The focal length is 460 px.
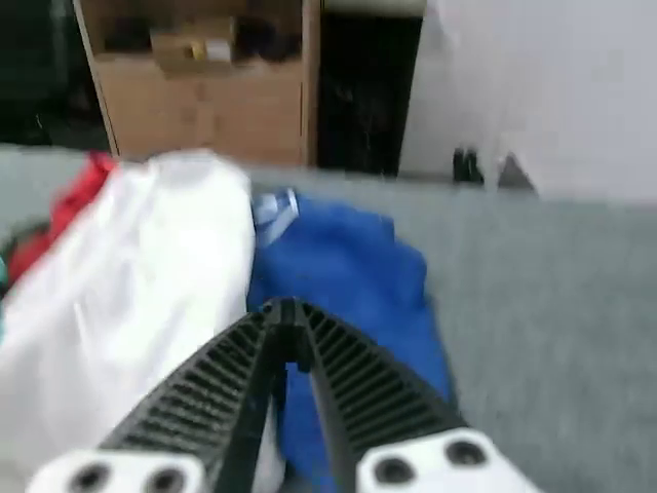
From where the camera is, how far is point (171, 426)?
0.086 metres

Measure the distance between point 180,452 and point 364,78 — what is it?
4.466ft

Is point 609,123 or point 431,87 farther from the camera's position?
point 431,87

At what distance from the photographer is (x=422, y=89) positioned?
130.6 centimetres

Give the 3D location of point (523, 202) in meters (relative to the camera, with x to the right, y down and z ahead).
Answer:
(0.200, -0.038, 0.466)

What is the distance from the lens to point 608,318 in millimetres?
346

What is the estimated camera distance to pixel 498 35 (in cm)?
111.5

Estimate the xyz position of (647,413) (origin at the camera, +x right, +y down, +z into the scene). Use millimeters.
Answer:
(197, 105, 282)

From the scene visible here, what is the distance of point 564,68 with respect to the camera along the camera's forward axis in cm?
92.8

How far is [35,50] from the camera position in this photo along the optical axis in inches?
48.09

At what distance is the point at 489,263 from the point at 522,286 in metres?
0.032

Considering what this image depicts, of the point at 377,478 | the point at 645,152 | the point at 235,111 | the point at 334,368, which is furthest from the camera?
the point at 235,111

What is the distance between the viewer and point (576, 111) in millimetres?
912

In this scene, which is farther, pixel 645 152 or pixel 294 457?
pixel 645 152

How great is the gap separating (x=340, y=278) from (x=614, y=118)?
735mm

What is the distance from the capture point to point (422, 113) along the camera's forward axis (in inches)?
53.01

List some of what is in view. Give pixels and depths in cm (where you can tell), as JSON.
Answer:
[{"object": "white shirt", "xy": [134, 267]}, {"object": "wooden cabinet", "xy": [196, 83]}, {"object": "blue shirt", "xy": [349, 278], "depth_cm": 34.1}]

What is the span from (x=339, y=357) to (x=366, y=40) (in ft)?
4.251
